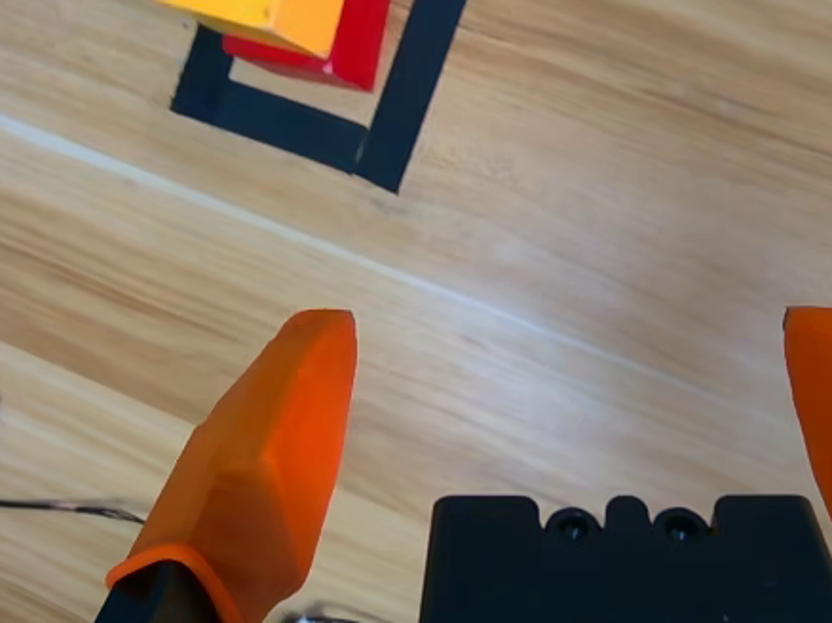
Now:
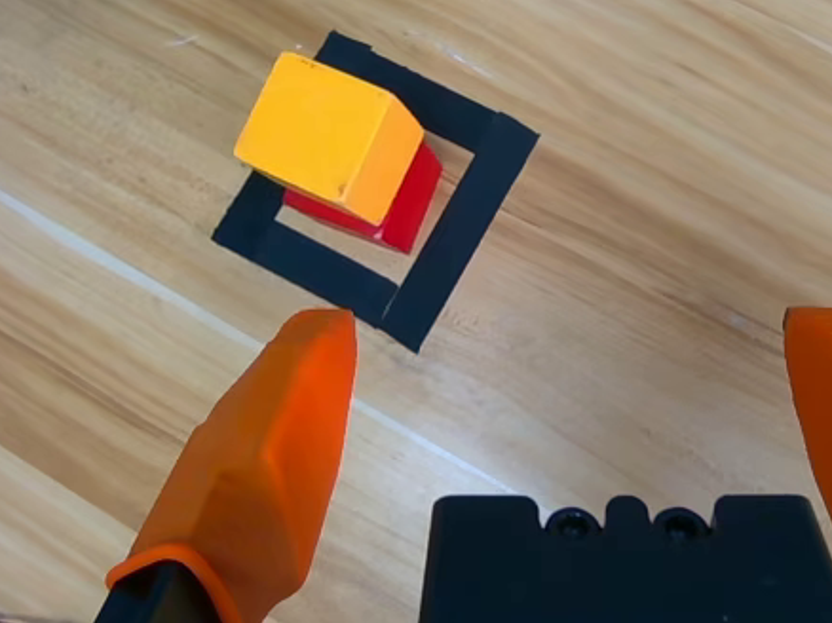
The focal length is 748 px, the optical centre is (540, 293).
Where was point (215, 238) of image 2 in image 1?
[174, 108]
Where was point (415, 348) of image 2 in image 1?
[394, 189]
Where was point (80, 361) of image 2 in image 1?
[70, 255]
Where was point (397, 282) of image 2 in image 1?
[366, 124]
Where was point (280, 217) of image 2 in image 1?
[234, 74]
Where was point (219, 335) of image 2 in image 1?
[198, 207]
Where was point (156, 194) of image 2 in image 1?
[105, 72]
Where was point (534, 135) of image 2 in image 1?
out of view
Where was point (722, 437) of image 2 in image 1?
[723, 233]
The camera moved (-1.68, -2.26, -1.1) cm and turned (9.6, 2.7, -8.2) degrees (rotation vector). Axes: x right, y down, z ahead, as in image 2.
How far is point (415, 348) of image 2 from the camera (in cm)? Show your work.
In image 1: (394, 189)
Lens distortion: small
With the camera's turn undone = (394, 189) rotated by (-9.6, -2.7, 8.2) degrees = (366, 292)
Parallax in y = 292 - 348 = -56 px
Pixels from centre = 292 - 293 = -1 px
Depth = (focal length * move down - pixels from centre * move ahead) / parallax = (748 * (-2.26) - (-1) * (-1.1)) / (-56) = (-1690.48 - 1.1) / (-56) = -1691.58 / (-56) = 30.2 cm
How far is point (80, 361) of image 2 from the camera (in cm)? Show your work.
In image 1: (70, 255)
Lens distortion: small
With the camera's turn undone = (70, 255) rotated by (-9.6, -2.7, 8.2) degrees = (22, 310)
Parallax in x = 22 - 80 = -58 px
Pixels from centre = 22 - 540 = -518 px
Depth = (focal length * move right - pixels from centre * move ahead) / parallax = (748 * (-1.68) - (-518) * (-1.1)) / (-58) = (-1256.64 - 569.8) / (-58) = -1826.44 / (-58) = 31.5 cm
